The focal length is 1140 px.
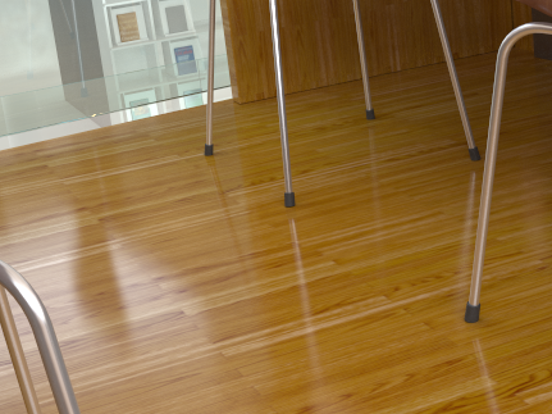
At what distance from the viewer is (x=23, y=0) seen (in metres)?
2.41

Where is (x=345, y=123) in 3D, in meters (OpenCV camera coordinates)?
(0.14, -0.17, 2.35)

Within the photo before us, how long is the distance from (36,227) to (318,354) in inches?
29.8

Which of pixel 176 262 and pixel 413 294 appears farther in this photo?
pixel 176 262

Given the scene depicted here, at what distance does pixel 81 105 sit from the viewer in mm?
2523

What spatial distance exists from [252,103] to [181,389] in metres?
1.40

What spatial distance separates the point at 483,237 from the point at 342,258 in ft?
1.10

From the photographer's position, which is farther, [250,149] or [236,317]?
[250,149]

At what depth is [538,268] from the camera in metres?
1.51

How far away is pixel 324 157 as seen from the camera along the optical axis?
2137 millimetres

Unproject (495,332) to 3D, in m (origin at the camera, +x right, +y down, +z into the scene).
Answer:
(0.26, 0.15, 1.34)

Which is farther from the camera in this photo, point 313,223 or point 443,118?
point 443,118

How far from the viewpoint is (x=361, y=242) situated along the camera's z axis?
1.68 meters

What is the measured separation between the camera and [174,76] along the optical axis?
2607 mm

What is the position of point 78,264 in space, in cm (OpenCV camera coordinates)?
(-30, 9, 174)

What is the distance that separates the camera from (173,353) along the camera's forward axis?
1400 millimetres

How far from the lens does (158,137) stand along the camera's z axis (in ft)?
7.97

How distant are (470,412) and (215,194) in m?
0.90

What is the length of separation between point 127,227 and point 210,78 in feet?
1.39

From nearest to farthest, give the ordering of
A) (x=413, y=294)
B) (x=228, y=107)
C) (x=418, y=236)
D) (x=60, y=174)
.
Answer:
(x=413, y=294)
(x=418, y=236)
(x=60, y=174)
(x=228, y=107)

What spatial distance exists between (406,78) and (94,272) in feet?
3.99

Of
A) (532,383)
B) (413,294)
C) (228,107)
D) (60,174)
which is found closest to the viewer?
(532,383)

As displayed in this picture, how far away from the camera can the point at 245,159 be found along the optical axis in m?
2.19
